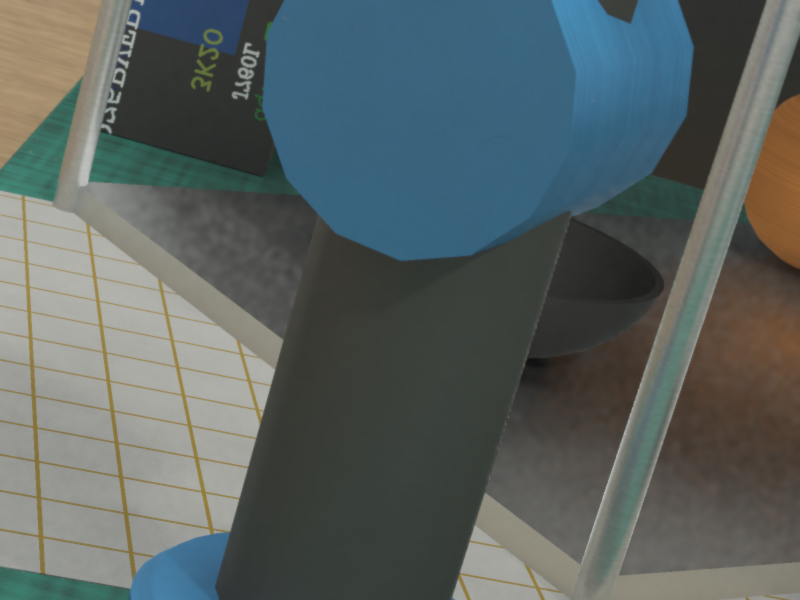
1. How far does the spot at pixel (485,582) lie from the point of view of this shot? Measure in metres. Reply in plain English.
The depth is 0.599 m.
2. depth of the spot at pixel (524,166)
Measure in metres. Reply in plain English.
Maybe 0.404 m.
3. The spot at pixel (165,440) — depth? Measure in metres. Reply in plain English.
About 0.629 m.
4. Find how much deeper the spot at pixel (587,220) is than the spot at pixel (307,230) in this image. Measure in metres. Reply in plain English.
Something like 0.123 m.
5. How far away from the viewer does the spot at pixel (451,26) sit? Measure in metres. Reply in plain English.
It's 0.405 m away.
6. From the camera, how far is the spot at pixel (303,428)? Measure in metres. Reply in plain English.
Approximately 0.444 m.
